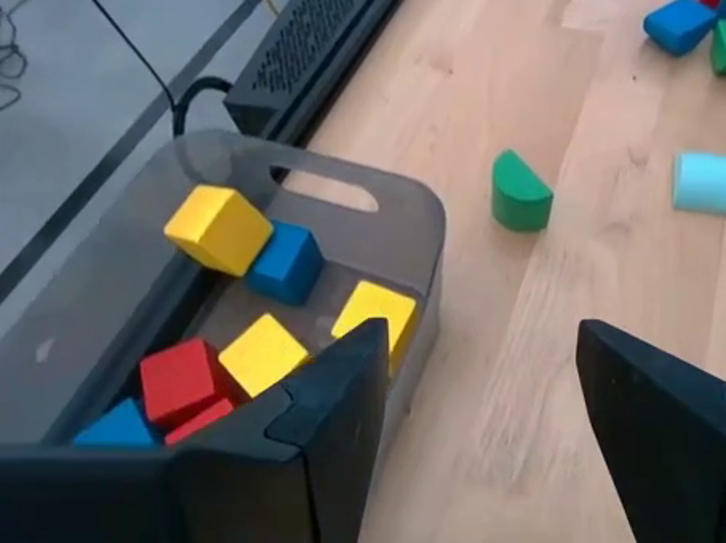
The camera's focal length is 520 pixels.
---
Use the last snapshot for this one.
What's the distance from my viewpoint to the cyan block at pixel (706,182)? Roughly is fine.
About 28 centimetres
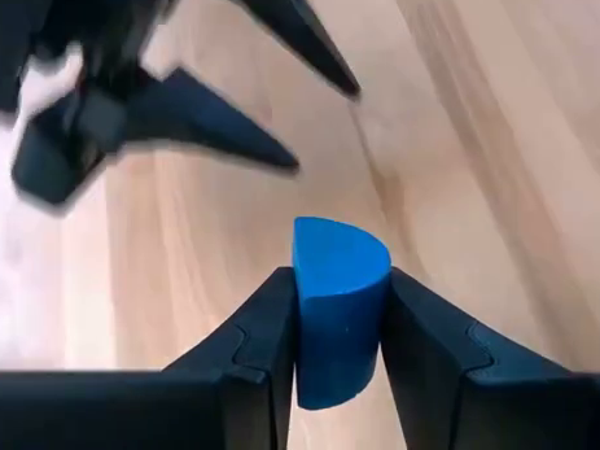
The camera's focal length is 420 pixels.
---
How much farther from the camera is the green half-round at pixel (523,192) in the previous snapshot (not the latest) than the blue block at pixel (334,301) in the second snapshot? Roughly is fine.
18 centimetres
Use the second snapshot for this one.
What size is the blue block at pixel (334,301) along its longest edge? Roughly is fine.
About 4 centimetres
